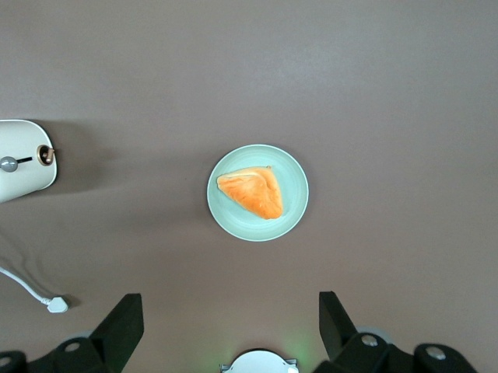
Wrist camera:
Q1. What's the camera depth reading for the button, in cm?
A1. 45.0 cm

Q2. Width across the triangular golden pastry, please. In cm, please.
A2. 9.6 cm

